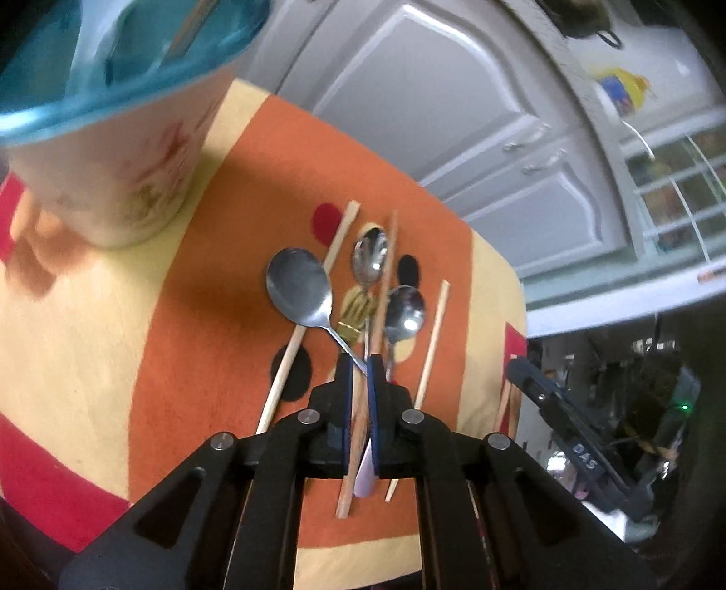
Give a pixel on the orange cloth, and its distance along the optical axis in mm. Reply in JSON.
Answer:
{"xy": [218, 291], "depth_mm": 148}

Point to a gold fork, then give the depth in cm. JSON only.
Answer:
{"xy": [356, 313], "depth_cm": 19.5}

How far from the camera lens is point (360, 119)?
18.48 inches

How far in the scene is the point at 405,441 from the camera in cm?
7.2

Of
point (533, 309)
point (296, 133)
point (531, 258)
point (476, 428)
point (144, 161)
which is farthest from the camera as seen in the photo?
point (533, 309)

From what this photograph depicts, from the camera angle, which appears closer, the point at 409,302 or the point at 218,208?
the point at 218,208

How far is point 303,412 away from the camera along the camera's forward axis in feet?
0.265

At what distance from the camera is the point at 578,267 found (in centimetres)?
71.5

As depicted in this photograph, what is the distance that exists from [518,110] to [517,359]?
17.41 inches

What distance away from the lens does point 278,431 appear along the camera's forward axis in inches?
2.77

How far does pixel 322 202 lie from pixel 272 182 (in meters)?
0.041

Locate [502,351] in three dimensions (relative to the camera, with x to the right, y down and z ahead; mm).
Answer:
(174, 66, 304)

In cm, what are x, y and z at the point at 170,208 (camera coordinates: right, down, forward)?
(-10.1, -4.8, 12.0)

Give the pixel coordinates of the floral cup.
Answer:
[114,150]

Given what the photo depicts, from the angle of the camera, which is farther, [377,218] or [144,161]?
[377,218]

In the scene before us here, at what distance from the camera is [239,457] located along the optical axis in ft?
0.202

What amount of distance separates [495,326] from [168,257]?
326mm

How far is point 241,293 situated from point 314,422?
0.105 metres

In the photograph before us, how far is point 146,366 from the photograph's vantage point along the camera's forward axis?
0.378ft

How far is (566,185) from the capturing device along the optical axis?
1.495ft
